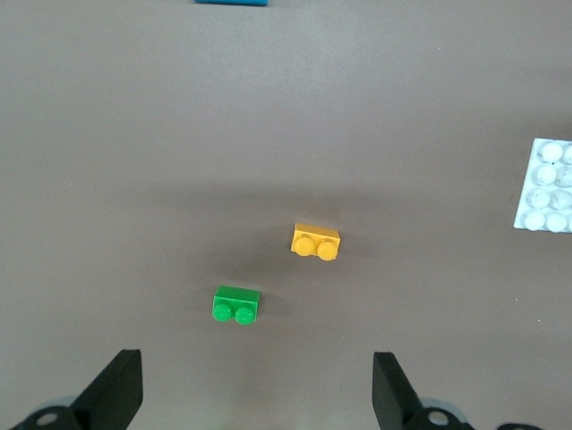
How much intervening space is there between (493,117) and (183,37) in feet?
1.387

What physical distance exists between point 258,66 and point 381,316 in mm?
404

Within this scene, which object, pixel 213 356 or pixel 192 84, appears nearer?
pixel 192 84

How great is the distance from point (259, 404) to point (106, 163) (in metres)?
0.448

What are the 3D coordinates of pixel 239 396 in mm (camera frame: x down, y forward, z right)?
(297, 642, -77)

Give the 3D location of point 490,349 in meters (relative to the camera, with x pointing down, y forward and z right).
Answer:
(0.212, 0.616, 0.322)

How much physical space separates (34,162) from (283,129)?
35.1 centimetres

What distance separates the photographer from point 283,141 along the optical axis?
0.531 meters

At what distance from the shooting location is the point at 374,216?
1.831ft

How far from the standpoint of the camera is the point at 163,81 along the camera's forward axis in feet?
1.680

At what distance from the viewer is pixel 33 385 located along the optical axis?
64.0cm

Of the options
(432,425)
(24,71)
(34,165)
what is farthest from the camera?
(34,165)

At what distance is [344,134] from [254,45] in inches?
6.47

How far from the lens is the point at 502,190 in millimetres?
549

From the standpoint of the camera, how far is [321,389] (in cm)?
63.7

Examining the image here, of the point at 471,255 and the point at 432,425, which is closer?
the point at 432,425

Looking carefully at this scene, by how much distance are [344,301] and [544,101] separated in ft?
1.271

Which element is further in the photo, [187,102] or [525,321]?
[525,321]

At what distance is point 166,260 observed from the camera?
579 millimetres

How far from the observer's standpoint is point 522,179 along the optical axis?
0.545m

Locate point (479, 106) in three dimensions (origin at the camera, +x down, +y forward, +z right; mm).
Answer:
(-144, 519, 258)

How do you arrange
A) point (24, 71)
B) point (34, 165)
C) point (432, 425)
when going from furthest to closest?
point (34, 165) → point (24, 71) → point (432, 425)

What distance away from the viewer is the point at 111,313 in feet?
1.977
